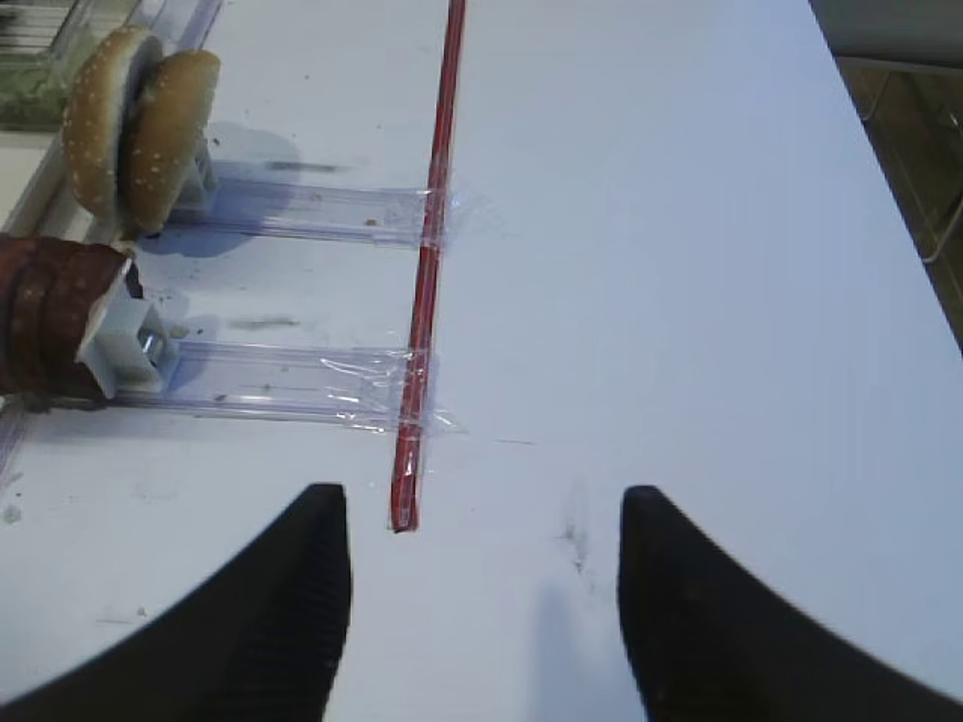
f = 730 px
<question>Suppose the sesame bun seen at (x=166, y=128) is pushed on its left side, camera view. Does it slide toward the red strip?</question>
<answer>Yes.</answer>
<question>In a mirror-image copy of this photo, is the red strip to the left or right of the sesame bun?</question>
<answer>Left.</answer>
